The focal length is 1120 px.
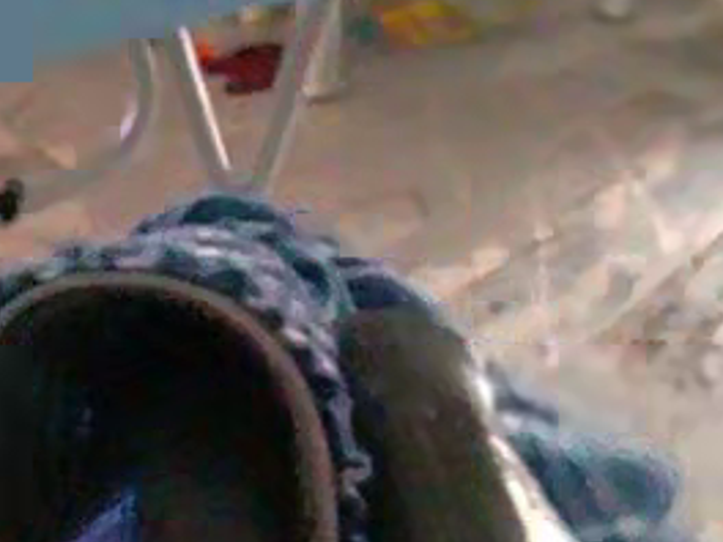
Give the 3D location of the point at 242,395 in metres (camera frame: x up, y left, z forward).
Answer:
(-0.008, 0.008, 0.071)

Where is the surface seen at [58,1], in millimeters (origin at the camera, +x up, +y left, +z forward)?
(85, 95, 342)

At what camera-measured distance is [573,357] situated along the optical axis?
1269 mm

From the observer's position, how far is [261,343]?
71 mm

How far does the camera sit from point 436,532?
6.4cm

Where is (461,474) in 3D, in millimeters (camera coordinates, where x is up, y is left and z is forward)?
(-12, -6, 67)

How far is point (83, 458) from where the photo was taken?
0.243ft

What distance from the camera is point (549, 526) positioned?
0.216 feet

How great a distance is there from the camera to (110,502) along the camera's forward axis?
0.213 ft

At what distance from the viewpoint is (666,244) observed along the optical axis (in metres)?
1.46

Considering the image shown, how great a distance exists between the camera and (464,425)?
2.80 inches

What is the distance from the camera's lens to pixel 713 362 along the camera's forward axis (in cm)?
126.7
